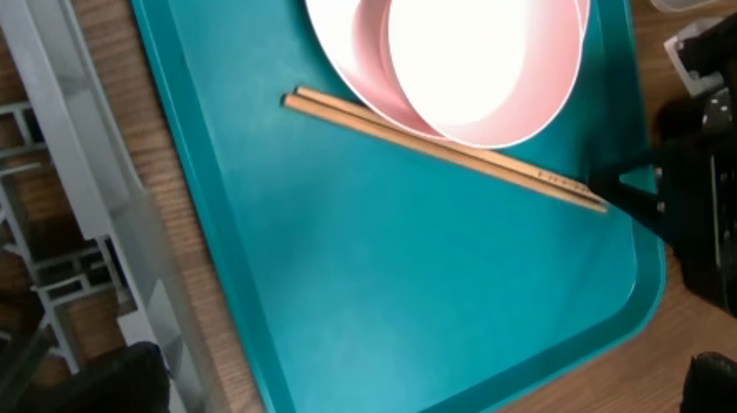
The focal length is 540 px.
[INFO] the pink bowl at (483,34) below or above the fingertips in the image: above
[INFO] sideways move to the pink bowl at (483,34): right: 3.4 centimeters
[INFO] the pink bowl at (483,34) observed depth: 33.6 centimeters
